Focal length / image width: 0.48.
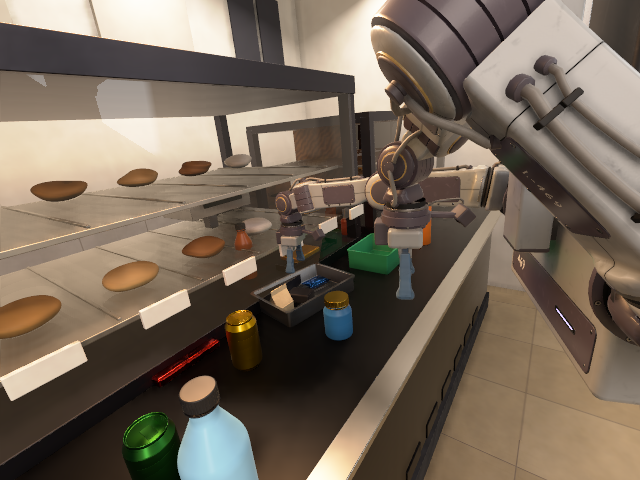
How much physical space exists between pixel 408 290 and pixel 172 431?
0.377m

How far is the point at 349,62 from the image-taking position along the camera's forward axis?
280.3cm

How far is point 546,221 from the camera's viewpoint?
0.364m

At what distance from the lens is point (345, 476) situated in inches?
17.55

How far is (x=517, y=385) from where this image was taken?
169.8 centimetres

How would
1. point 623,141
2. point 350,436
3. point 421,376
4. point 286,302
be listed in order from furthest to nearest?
point 421,376 > point 286,302 > point 350,436 > point 623,141

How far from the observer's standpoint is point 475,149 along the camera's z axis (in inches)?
96.56

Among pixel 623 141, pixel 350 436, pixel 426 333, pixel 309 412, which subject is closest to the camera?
pixel 623 141

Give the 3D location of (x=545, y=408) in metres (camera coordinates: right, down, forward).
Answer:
(1.097, 0.820, 1.552)

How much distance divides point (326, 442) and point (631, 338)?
0.433 m

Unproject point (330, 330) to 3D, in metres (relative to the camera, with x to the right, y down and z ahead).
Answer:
(0.025, 0.213, 0.752)

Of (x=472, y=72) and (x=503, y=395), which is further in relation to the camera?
(x=503, y=395)

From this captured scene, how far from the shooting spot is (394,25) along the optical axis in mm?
177

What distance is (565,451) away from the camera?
1349mm

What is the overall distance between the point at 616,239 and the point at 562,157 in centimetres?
5.2

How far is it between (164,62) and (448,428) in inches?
69.34

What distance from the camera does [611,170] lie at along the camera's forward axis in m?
0.153

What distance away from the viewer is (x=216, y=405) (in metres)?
0.281

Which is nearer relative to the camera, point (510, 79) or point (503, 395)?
point (510, 79)

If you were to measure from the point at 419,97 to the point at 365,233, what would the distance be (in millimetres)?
1291

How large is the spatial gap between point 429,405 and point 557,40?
56.40 inches

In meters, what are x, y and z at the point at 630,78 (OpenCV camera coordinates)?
(0.149, -0.077, 0.153)

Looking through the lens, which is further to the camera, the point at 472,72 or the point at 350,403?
the point at 350,403
